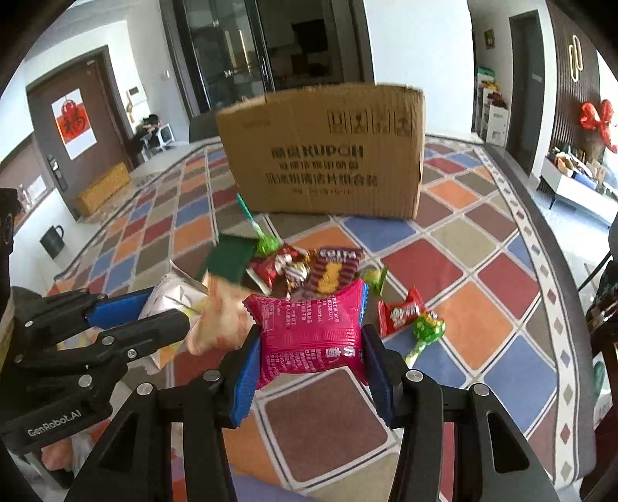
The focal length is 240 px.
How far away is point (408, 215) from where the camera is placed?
258 millimetres

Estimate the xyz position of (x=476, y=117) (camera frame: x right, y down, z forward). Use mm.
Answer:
(2464, -2233, 2408)

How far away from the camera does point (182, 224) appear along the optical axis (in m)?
0.353

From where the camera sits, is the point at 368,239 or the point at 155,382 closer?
the point at 155,382

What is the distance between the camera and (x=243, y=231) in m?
0.305

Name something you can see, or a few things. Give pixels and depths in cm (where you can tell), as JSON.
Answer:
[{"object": "small red packet", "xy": [402, 311], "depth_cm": 17.4}, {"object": "pink snack packet", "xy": [309, 328], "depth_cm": 9.8}, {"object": "brown Costa biscuit pack", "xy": [336, 270], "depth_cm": 22.1}, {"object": "silver packet", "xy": [174, 297], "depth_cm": 11.0}, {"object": "gold packet", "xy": [220, 321]}, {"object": "green lollipop", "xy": [267, 243], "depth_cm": 24.3}]

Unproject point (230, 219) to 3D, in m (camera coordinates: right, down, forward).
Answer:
(-0.120, -0.069, 0.331)

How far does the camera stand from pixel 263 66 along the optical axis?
1.206m

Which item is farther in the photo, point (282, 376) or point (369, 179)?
point (369, 179)

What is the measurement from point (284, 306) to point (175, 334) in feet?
0.201

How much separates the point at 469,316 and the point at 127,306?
0.260 meters

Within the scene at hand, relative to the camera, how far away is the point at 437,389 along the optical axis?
0.062 meters

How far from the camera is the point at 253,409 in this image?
14.7cm

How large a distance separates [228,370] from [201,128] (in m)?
1.191

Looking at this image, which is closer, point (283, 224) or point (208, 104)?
point (283, 224)

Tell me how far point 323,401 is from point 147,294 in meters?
0.139

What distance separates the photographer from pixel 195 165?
1.911 ft

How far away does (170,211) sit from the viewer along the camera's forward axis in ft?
1.310
